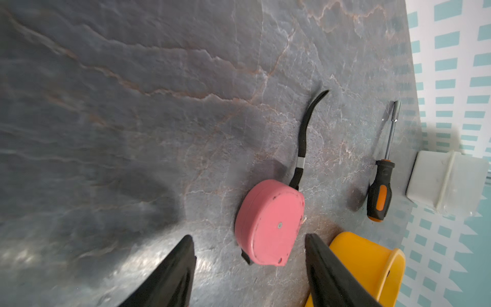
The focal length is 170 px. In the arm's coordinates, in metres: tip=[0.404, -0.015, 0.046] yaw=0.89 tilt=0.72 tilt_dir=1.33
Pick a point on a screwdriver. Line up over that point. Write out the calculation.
Screwdriver: at (379, 190)
Spot straight below the gripper: (219, 218)
Error right in the image ≈ 0.281 m
Error up in the image ≈ -0.049 m, ignoring height (the point only appears above the landing spot because of the viewpoint)
Image right, in the arm's axes = (cos(yaw), sin(yaw)) = (cos(0.89), sin(0.89)) = (0.629, 0.777)
Image up, in the arm's axes = (-sin(yaw), cos(yaw)) = (-0.777, 0.629)
Move = error right × image right + error up × image up = 0.281 × (0.629, 0.777) + (-0.049) × (-0.777, 0.629) = (0.215, 0.188) m
Goal = tip + move = (0.404, -0.015) + (0.215, 0.188) = (0.619, 0.173) m
Distance to move = √(0.215² + 0.188²) = 0.286 m
Lined up to begin with (within 0.02 m)? 0.286 ≥ 0.02, so no
